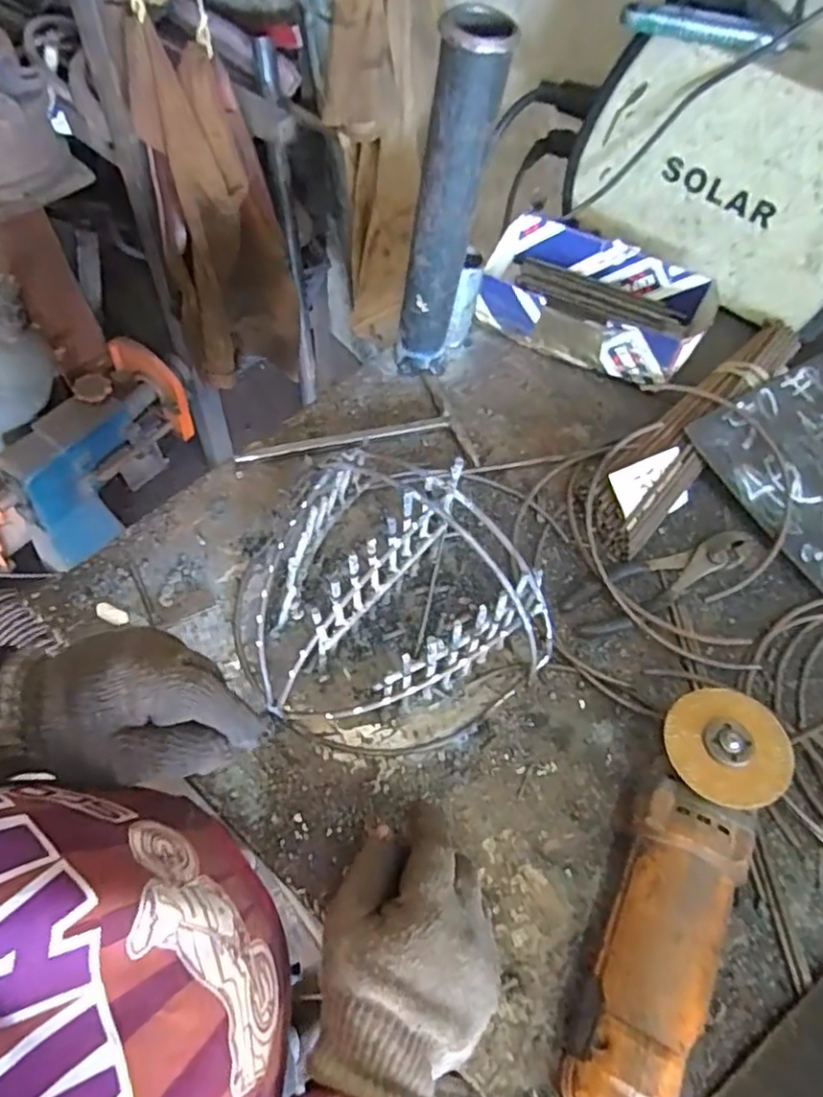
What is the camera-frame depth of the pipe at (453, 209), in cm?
54.6
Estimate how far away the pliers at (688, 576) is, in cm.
55.9
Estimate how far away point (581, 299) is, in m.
0.668
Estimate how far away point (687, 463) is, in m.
0.617
